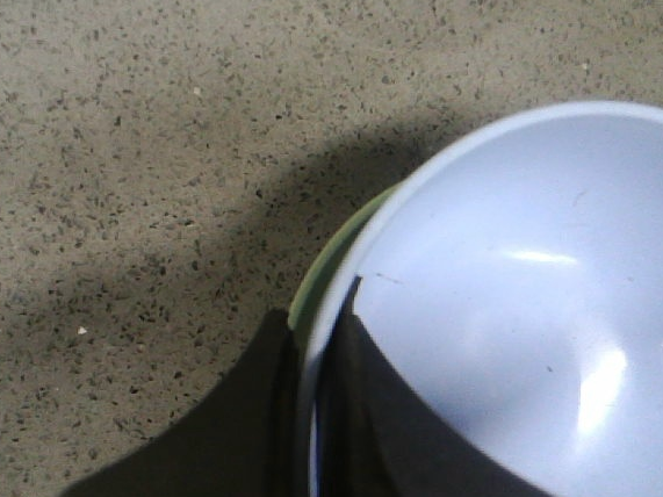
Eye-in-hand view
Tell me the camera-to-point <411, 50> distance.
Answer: Somewhere near 223 millimeters.
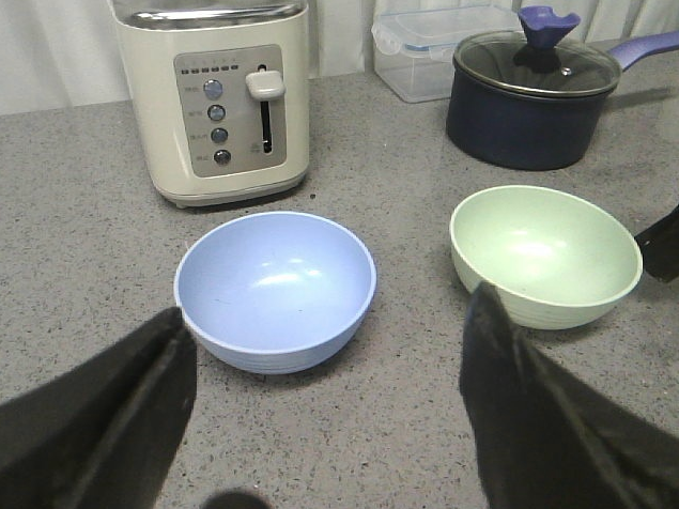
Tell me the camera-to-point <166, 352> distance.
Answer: Somewhere near 96 millimeters.
